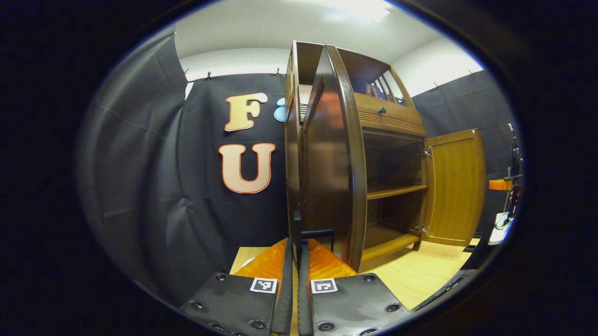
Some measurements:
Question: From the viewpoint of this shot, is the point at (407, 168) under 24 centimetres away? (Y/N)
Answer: N

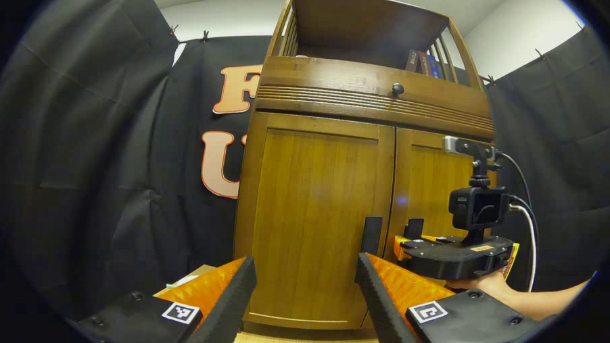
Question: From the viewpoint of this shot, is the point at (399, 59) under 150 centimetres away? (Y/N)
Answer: Y

